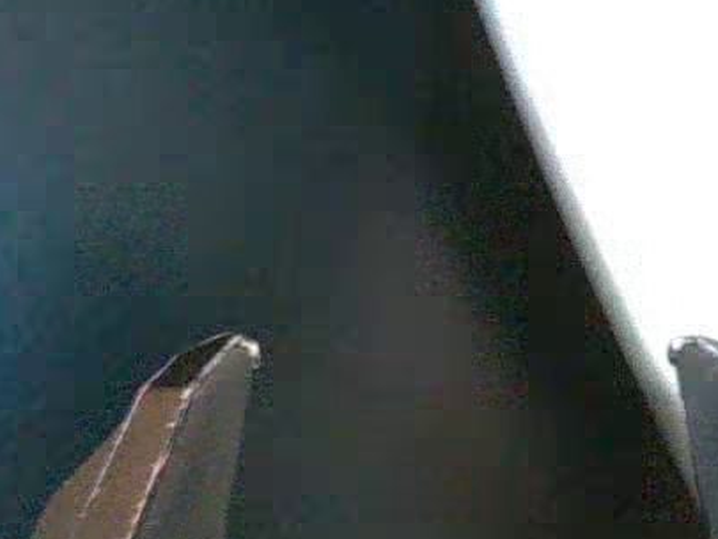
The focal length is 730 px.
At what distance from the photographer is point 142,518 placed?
7.2cm

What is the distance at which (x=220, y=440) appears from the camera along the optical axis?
9.6cm

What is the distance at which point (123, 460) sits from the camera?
3.04 inches

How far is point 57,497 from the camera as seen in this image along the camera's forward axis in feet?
0.244

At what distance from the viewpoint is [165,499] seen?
76mm

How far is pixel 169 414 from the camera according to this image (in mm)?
82

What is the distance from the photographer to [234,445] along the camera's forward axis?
0.104 meters

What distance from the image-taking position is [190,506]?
0.083 m

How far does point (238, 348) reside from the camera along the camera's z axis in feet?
0.346
